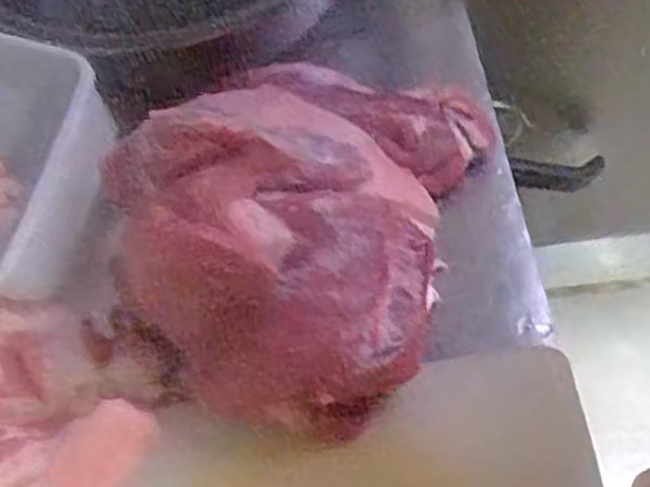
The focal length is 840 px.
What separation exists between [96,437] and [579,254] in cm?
84.8

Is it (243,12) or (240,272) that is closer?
(240,272)

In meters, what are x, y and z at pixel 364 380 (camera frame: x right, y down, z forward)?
(0.022, 0.076, 0.467)

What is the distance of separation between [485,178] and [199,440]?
26.4cm

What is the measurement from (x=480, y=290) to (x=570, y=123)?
17.40 inches

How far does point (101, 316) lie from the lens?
0.579 metres

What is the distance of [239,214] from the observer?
47.6cm

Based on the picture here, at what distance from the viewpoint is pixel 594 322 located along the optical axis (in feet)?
4.627

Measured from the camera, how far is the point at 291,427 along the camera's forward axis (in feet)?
1.598

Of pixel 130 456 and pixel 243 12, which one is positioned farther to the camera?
pixel 243 12

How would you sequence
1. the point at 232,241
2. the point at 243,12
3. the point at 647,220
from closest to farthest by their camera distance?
the point at 232,241
the point at 243,12
the point at 647,220

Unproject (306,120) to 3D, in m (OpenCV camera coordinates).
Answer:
(-0.012, -0.080, 0.546)

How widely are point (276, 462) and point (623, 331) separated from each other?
106.7cm

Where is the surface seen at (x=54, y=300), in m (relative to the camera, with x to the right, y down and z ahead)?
(-0.181, 0.038, 0.573)

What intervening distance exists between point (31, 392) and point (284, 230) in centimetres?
19.8

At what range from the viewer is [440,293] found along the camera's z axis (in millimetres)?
557

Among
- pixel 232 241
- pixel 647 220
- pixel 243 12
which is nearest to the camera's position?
pixel 232 241

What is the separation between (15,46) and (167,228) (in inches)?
8.12

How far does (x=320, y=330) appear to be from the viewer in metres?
0.462

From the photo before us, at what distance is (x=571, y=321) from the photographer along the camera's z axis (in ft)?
4.618

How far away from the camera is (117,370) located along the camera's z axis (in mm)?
535

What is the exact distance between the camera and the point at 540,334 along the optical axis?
0.530 m

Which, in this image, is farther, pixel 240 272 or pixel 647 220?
pixel 647 220
